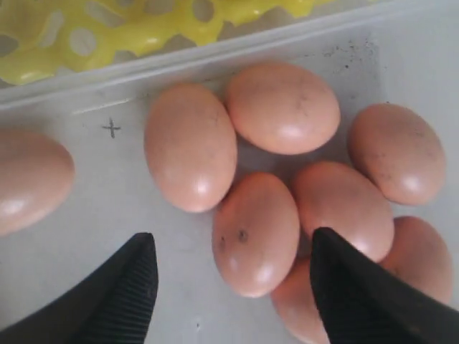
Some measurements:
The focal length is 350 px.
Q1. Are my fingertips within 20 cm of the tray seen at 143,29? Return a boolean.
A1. true

